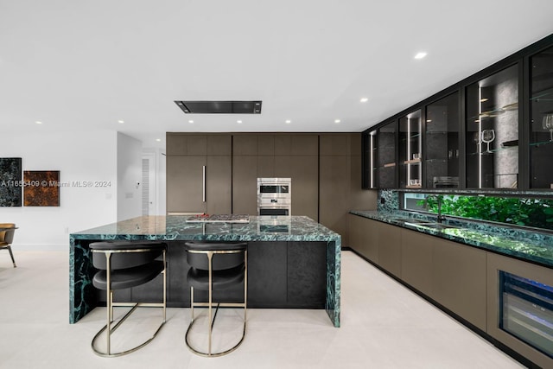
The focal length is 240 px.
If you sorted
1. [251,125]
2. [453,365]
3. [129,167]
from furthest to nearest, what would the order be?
[129,167] > [251,125] > [453,365]

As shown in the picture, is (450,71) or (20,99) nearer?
(450,71)

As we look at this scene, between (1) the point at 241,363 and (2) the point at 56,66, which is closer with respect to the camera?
(1) the point at 241,363

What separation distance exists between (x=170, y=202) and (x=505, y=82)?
18.0 feet

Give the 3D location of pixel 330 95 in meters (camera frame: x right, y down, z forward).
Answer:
(0.71, -1.17, 3.19)

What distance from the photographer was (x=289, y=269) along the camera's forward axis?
105 inches

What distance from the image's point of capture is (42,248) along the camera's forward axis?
5.12m

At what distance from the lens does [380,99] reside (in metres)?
3.36

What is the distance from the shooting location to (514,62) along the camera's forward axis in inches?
84.4

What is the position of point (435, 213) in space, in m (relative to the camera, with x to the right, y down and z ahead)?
(2.48, 0.46, 3.77)

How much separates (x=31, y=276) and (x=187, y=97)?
11.9 ft

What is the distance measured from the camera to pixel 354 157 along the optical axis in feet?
17.2

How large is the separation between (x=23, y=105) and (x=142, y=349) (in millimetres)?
3940

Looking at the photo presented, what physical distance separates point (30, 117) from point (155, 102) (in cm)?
261

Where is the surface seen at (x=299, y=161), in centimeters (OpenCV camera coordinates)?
(49, -50, 522)

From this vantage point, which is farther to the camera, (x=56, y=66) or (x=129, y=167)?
(x=129, y=167)

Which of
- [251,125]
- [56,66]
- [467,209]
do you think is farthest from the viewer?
[251,125]

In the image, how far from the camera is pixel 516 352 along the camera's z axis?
6.19 feet

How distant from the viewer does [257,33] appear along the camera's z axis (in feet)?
6.20

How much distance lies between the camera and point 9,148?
5.15 metres

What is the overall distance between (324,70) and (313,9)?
2.98ft

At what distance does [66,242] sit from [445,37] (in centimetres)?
709

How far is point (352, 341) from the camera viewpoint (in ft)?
7.05
